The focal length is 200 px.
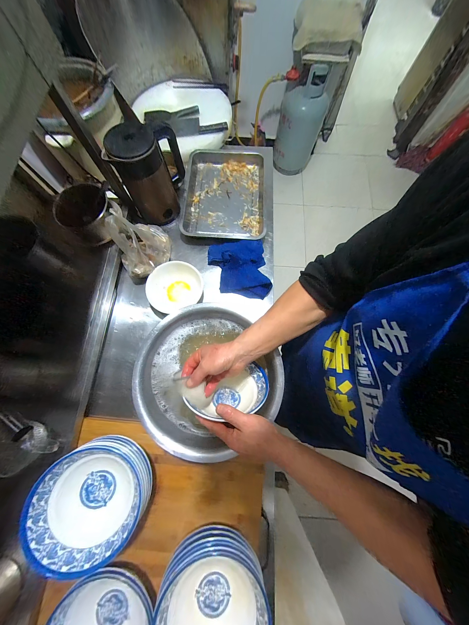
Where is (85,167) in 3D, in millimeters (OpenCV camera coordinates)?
(-489, -476, 652)

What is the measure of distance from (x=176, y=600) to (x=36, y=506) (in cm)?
30.6

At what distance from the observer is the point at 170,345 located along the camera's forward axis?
20.92 inches

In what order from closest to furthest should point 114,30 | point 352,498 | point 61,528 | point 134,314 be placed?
point 352,498 < point 61,528 < point 134,314 < point 114,30

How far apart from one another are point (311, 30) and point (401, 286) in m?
2.19

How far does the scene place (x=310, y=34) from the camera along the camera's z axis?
52.75 inches

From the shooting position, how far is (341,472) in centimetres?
32.4

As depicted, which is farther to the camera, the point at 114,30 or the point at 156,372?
the point at 114,30

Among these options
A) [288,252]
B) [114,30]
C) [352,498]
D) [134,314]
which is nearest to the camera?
[352,498]

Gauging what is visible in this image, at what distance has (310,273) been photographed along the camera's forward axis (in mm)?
367

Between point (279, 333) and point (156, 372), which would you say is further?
point (156, 372)

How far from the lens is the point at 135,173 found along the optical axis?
0.57 m

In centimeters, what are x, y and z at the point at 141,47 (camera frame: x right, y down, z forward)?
(-38.0, -108.6, 81.4)

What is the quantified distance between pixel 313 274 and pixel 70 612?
81.3 centimetres

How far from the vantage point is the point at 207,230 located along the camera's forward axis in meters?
0.71

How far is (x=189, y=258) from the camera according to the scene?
69.3cm

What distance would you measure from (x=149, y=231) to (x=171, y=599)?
2.760 ft

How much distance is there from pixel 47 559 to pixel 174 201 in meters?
0.91

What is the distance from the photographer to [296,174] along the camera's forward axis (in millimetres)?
2063

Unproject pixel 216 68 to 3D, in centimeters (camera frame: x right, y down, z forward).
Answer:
(-8.7, -115.8, 94.3)

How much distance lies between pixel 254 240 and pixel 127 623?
3.142 ft

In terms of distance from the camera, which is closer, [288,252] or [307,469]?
[307,469]

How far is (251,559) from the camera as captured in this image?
1.232 ft
